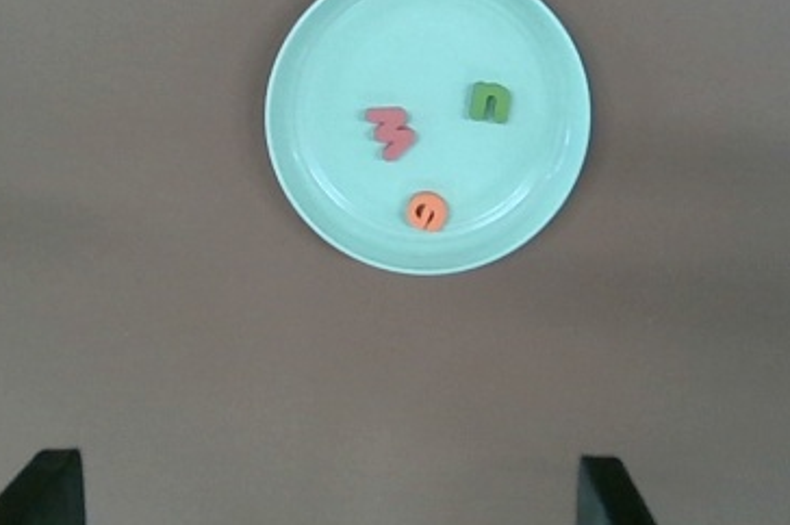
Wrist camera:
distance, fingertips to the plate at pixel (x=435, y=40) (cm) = 38
